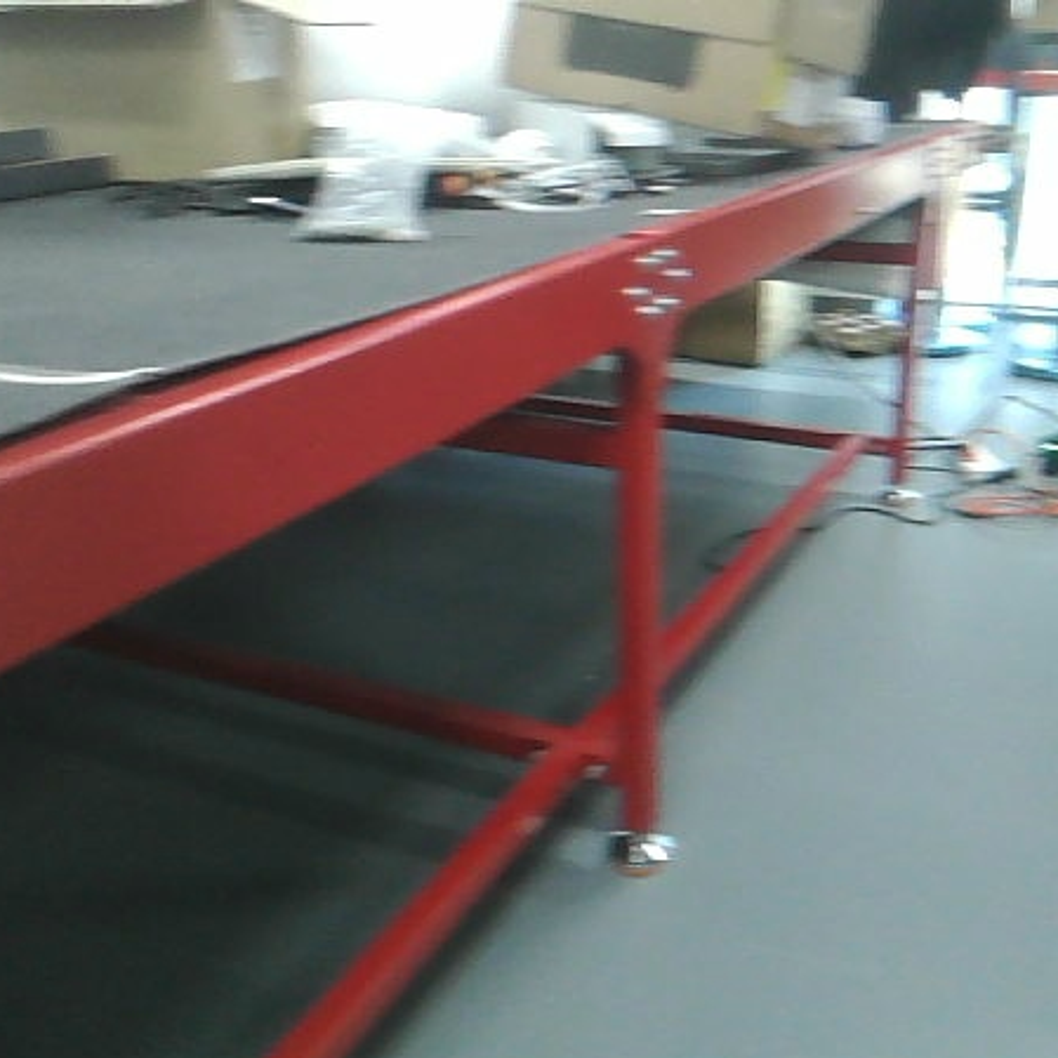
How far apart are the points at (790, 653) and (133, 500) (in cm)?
153.7
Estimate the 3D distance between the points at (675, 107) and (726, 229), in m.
0.455
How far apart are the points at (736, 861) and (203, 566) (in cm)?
100.5
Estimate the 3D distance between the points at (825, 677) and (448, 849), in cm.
72.2
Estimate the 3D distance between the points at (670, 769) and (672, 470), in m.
0.379
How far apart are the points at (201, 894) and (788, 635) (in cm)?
110.7
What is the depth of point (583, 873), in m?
1.496
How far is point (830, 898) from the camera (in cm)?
146.2
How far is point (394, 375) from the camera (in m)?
0.808
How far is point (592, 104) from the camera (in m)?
1.782
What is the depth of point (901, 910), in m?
1.432
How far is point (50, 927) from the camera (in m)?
1.435
